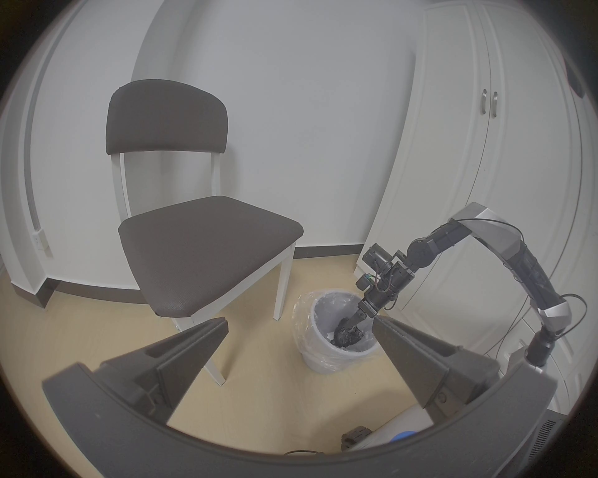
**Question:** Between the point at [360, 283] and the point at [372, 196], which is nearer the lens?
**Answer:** The point at [360, 283].

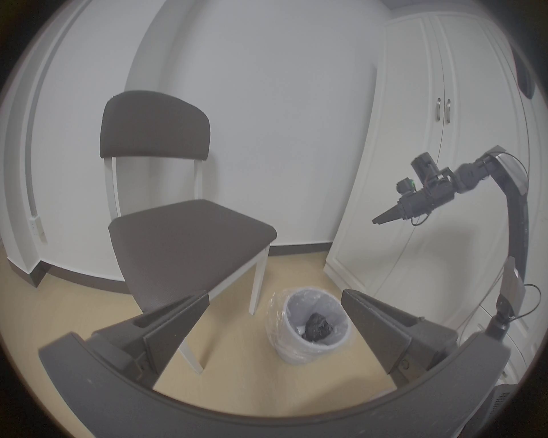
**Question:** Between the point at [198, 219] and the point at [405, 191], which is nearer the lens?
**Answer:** The point at [405, 191].

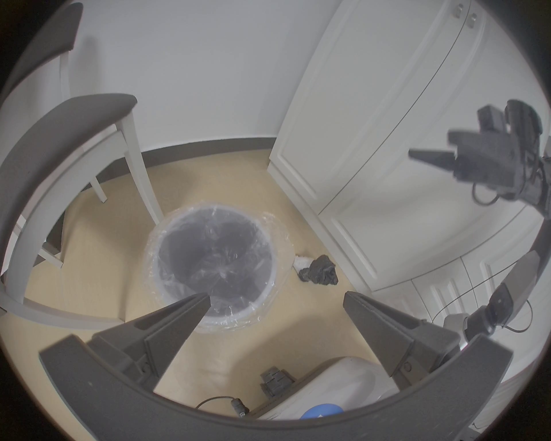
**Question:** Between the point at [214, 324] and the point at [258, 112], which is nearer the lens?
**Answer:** The point at [214, 324].

